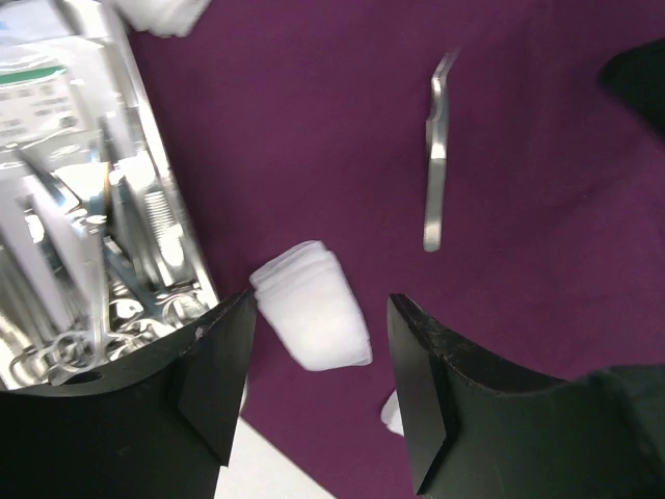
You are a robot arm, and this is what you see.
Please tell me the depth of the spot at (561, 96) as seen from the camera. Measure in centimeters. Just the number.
24.1

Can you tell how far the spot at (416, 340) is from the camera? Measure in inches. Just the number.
3.9

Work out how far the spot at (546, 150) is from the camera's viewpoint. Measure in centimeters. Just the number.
25.0

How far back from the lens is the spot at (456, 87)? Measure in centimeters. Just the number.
23.1

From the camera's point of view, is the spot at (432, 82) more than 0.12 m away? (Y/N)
Y

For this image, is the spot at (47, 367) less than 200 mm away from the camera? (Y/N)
N

